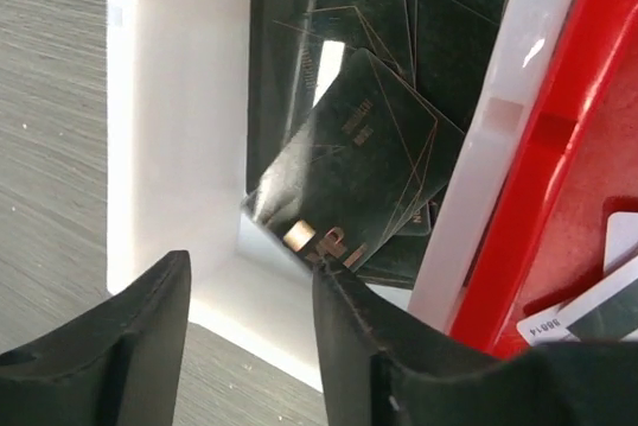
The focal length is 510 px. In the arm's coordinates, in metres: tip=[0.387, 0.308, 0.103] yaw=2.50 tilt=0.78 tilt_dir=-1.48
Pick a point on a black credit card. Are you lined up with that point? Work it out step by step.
Black credit card: at (363, 164)
Going straight down, the gripper lands at: (342, 202)
Error right in the image ≈ 0.007 m
Error up in the image ≈ 0.017 m
Image right, in the arm's axes = (cos(yaw), sin(yaw)) = (cos(2.50), sin(2.50)) = (-0.801, 0.598)
Image up, in the arm's axes = (-sin(yaw), cos(yaw)) = (-0.598, -0.801)
Move = error right × image right + error up × image up = 0.007 × (-0.801, 0.598) + 0.017 × (-0.598, -0.801) = (-0.016, -0.009) m
Goal = tip + move = (0.387, 0.308) + (-0.016, -0.009) = (0.371, 0.299) m
Length of the move = √((-0.016)² + (-0.009)²) = 0.018 m
Lined up (within 0.02 m)? 0.018 < 0.02, so yes
